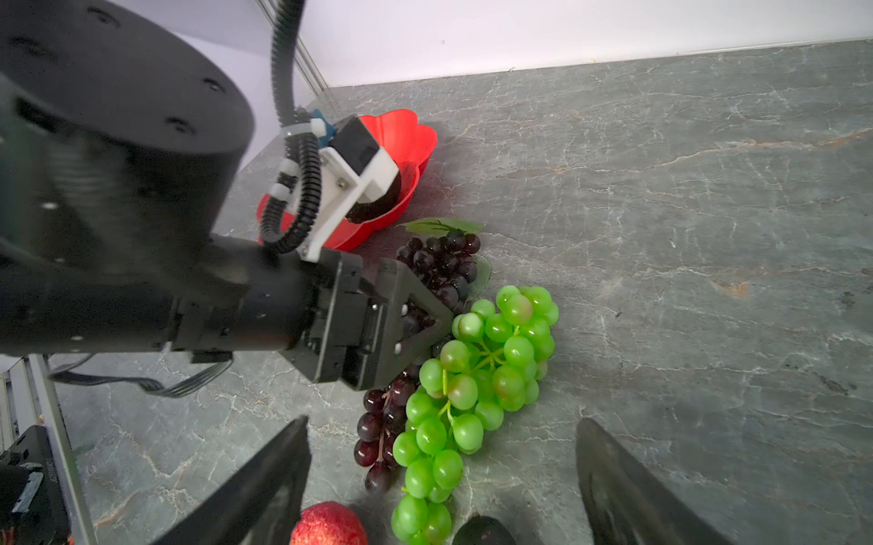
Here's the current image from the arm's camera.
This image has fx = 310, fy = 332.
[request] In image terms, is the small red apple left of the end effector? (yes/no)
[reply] Yes
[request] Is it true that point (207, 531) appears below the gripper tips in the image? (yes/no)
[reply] Yes
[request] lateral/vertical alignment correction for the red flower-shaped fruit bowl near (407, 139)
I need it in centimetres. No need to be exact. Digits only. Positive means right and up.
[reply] -4, +4
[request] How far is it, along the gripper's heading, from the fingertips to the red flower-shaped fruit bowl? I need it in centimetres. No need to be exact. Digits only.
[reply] 39
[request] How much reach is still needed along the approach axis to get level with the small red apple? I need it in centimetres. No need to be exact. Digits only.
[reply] 3
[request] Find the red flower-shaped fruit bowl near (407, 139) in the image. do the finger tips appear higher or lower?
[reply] Lower
